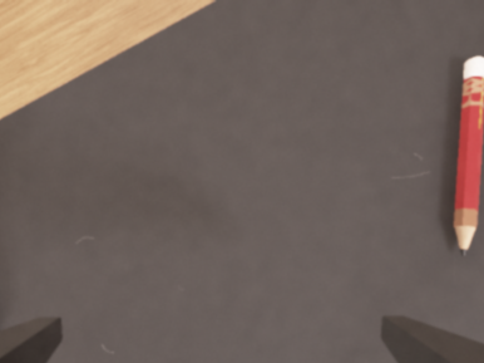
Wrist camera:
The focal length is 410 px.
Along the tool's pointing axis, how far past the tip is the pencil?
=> 7.4 cm.
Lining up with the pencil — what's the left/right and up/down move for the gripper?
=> 11.8 cm to the right, 5.6 cm up.
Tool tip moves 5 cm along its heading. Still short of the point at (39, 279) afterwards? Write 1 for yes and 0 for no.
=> 1
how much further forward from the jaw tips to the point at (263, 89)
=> 11.9 cm.
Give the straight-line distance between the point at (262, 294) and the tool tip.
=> 8.9 cm.
